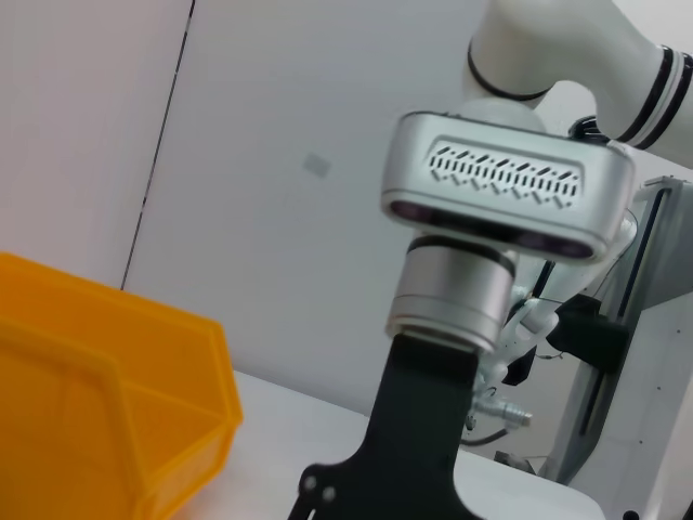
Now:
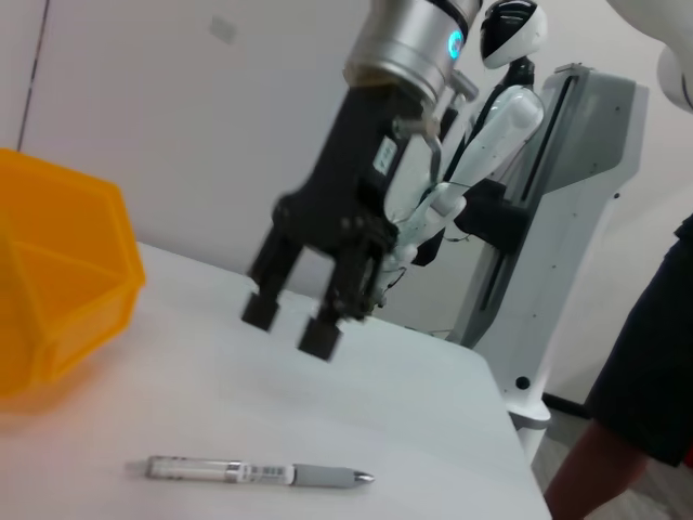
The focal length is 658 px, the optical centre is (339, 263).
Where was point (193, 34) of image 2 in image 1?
[289, 171]
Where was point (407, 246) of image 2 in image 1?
[497, 365]
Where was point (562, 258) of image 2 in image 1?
[668, 378]
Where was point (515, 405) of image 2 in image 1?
out of view
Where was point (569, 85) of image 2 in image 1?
[661, 197]
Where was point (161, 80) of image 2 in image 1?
[259, 214]
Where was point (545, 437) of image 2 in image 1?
out of view
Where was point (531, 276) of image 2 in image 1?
[634, 398]
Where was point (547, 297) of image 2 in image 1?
[654, 421]
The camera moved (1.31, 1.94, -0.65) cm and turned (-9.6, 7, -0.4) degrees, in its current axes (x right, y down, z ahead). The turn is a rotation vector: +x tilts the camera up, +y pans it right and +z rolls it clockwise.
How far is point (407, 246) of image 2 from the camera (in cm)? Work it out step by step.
Same point in image 1: (497, 365)
Lens distortion: small
With the camera's turn undone = (497, 365) rotated by (9.6, -7, 0.4) degrees = (412, 254)
Parallax in y = 254 - 246 = 8 px, too small to triangulate
Depth ≈ 192.3 cm
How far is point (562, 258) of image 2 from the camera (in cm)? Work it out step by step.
Same point in image 1: (668, 378)
Lens distortion: small
With the camera's turn undone = (668, 378) rotated by (9.6, -7, 0.4) degrees = (568, 265)
Parallax in y = 265 - 258 = 7 px, too small to triangulate
Depth ≈ 192.3 cm
